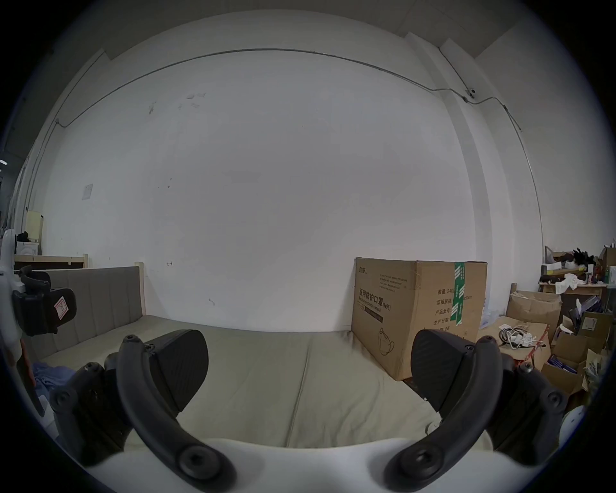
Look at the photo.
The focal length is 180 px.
Find out if pixel (243, 118) is farther than 2 meters from the camera
(yes/no)
no

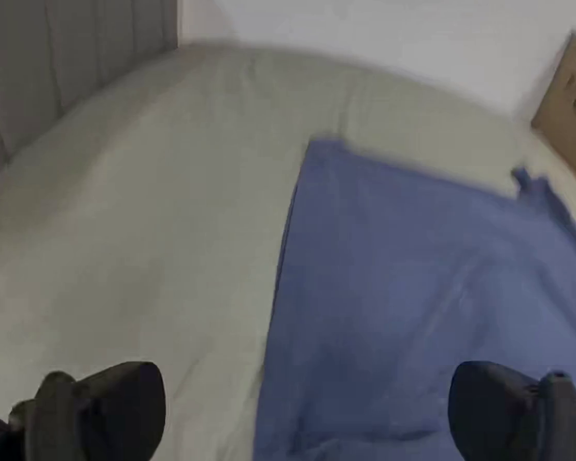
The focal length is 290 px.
Find out if pixel (184, 254) is farther than 0.5 meters from the camera
(yes/no)
no

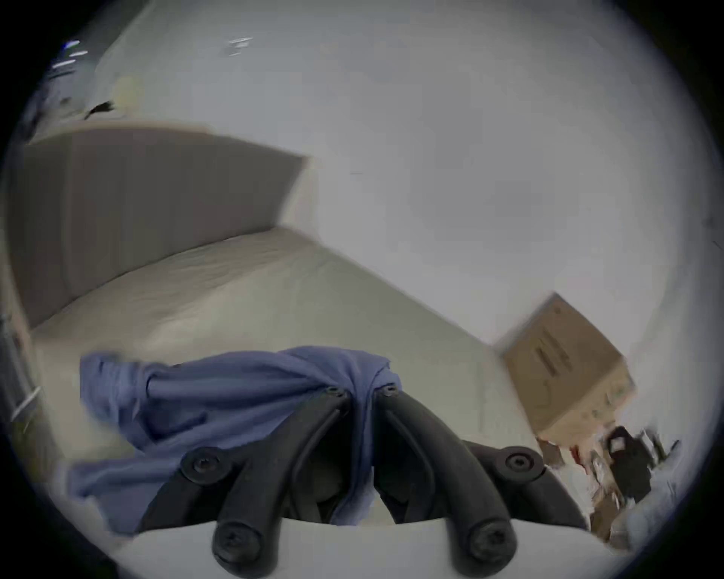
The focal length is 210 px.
Find out if pixel (187, 281) is farther than 0.24 meters from the camera
(yes/no)
yes

